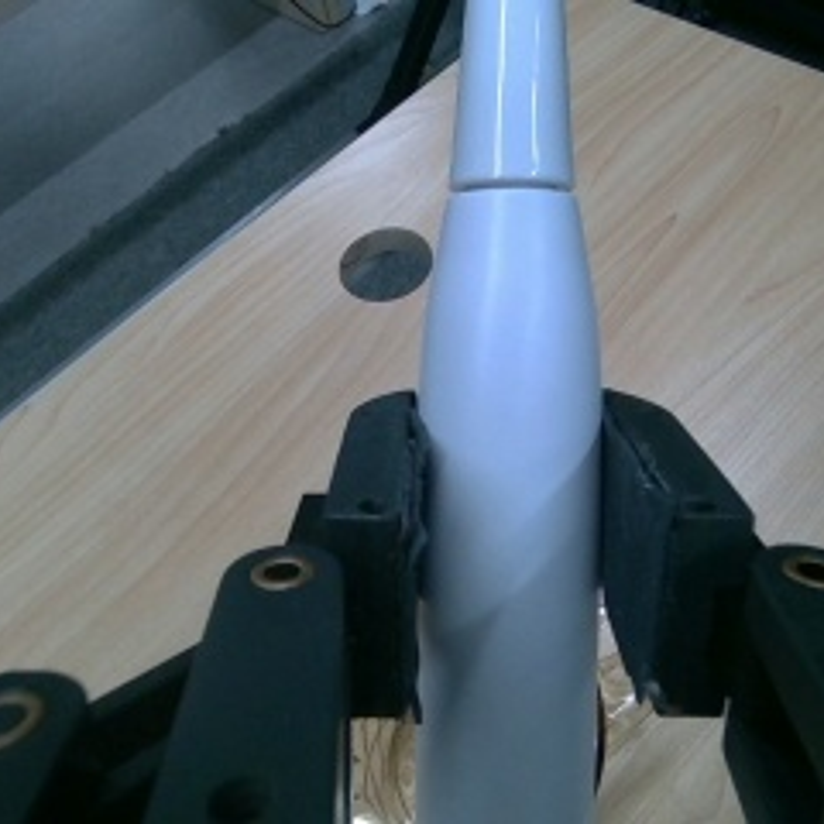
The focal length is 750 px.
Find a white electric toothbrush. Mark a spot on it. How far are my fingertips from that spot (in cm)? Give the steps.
Where the fingertips would meet: at (493, 461), depth: about 11.4 cm
White electric toothbrush: at (513, 341), depth: about 8.9 cm
Ahead = object depth - fingertip depth = 8.9 - 11.4 = -2.5 cm
Right of the fingertips: about 0.0 cm
Down from the fingertips: about -1.6 cm
Total distance = sqrt(ahead^2 + right^2 + down^2) = sqrt((-2.5)^2 + 0.0^2 + (-1.6)^2) = 3.0 cm
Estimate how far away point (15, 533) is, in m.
0.341
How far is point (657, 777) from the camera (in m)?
0.255
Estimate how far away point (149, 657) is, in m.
0.302
